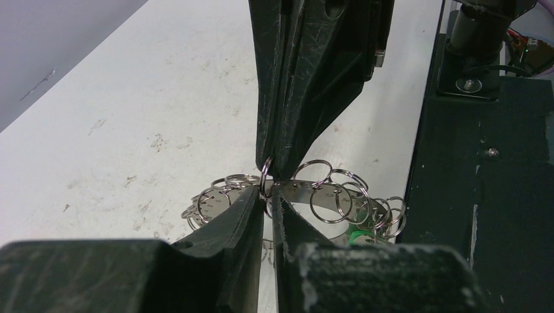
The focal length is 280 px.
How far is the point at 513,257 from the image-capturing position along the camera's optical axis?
0.833ft

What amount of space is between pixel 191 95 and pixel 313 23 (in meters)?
0.400

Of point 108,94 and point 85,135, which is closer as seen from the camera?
point 85,135

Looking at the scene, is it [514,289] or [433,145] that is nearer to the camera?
[514,289]

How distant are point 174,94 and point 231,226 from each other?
45.6cm

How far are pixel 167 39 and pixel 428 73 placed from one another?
520 millimetres

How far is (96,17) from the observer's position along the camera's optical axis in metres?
0.683

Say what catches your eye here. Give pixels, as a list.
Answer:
- green key tag (356, 237)
- keyring (313, 195)

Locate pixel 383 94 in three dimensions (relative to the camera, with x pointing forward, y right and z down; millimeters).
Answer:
(399, 152, -93)

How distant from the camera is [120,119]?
1.592ft

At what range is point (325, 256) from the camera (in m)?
0.032

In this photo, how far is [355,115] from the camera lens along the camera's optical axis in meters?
0.387

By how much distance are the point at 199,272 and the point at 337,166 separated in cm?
31.4

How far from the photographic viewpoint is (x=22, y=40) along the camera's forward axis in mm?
567

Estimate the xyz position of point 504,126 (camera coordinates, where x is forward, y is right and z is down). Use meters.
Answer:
(0.330, 0.270, -0.040)

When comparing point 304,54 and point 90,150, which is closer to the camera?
point 304,54

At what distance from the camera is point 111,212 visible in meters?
0.374

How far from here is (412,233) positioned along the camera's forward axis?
285mm
